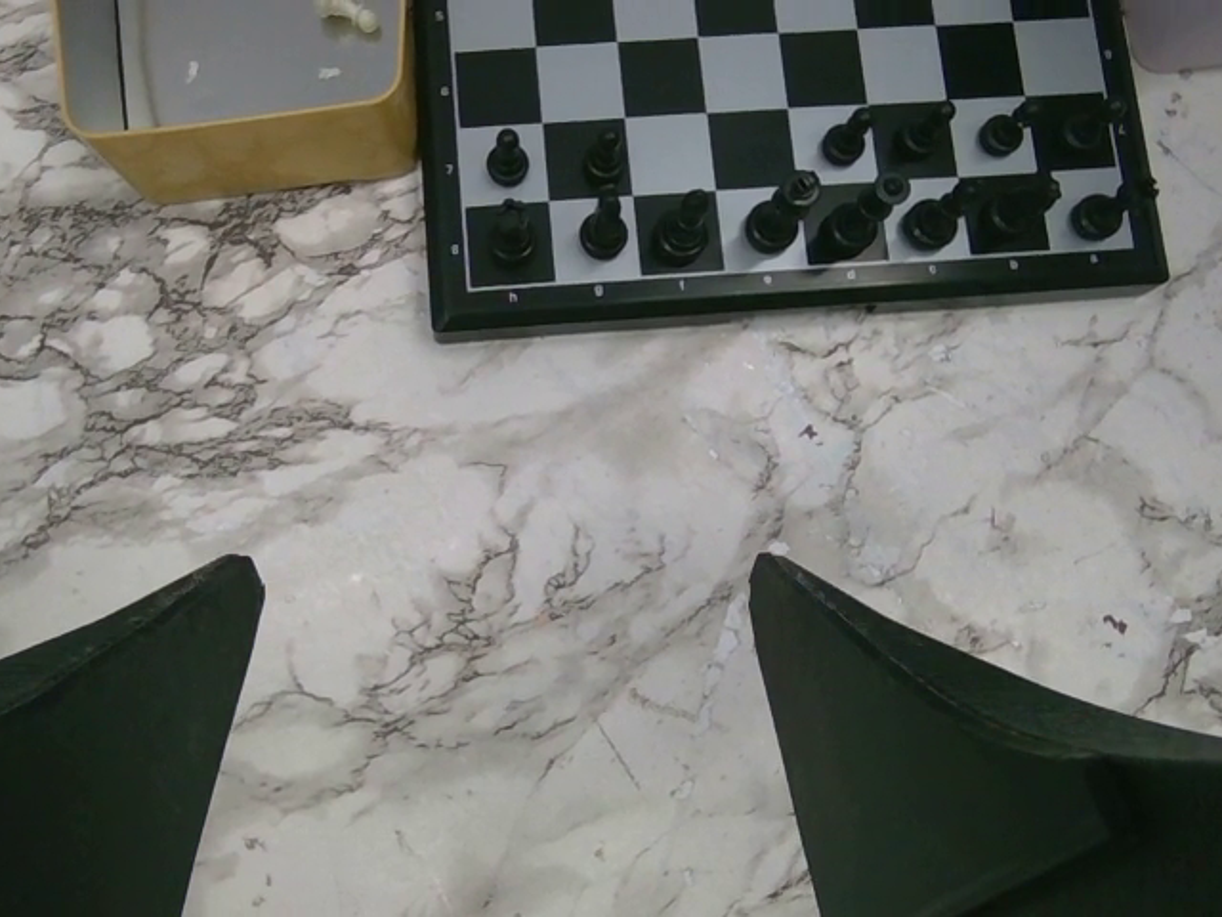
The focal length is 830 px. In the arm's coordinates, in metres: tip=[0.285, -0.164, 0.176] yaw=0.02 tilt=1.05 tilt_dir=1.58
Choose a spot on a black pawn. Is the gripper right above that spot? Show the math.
Black pawn: at (846, 134)
Where the gripper would land: (509, 596)
Offset right in the picture: about 0.124 m
Offset up in the picture: about 0.166 m
Picture right, in the arm's axes = (cos(yaw), sin(yaw)) = (cos(0.02), sin(0.02)) = (1.000, 0.020)
Picture up, in the arm's axes = (-sin(yaw), cos(yaw)) = (-0.020, 1.000)
Move = offset right * picture right + offset up * picture up = 0.124 * (1.000, 0.020) + 0.166 * (-0.020, 1.000) = (0.121, 0.168) m
Target = tip + move = (0.285, -0.164) + (0.121, 0.168) = (0.406, 0.004) m
Length of the move = sqrt(0.121^2 + 0.168^2) = 0.207 m
Lined up (within 0.02 m)? 0.207 >= 0.02, so no
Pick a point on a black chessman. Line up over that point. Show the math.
Black chessman: at (846, 234)
Where the gripper would land: (509, 596)
Offset right in the picture: about 0.125 m
Offset up in the picture: about 0.130 m
Picture right, in the arm's axes = (cos(yaw), sin(yaw)) = (cos(0.02), sin(0.02)) = (1.000, 0.020)
Picture up, in the arm's axes = (-sin(yaw), cos(yaw)) = (-0.020, 1.000)
Move = offset right * picture right + offset up * picture up = 0.125 * (1.000, 0.020) + 0.130 * (-0.020, 1.000) = (0.122, 0.133) m
Target = tip + move = (0.285, -0.164) + (0.122, 0.133) = (0.407, -0.031) m
Length of the move = sqrt(0.122^2 + 0.133^2) = 0.180 m
Lined up before the move (within 0.02 m)? 0.180 >= 0.02, so no
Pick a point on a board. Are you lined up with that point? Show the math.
Board: at (722, 81)
Where the gripper would land: (509, 596)
Offset right in the picture: about 0.082 m
Offset up in the picture: about 0.194 m
Picture right, in the arm's axes = (cos(yaw), sin(yaw)) = (cos(0.02), sin(0.02)) = (1.000, 0.020)
Picture up, in the arm's axes = (-sin(yaw), cos(yaw)) = (-0.020, 1.000)
Move = offset right * picture right + offset up * picture up = 0.082 * (1.000, 0.020) + 0.194 * (-0.020, 1.000) = (0.078, 0.196) m
Target = tip + move = (0.285, -0.164) + (0.078, 0.196) = (0.363, 0.032) m
Length of the move = sqrt(0.078^2 + 0.196^2) = 0.211 m
Lined up (within 0.02 m)? 0.211 >= 0.02, so no
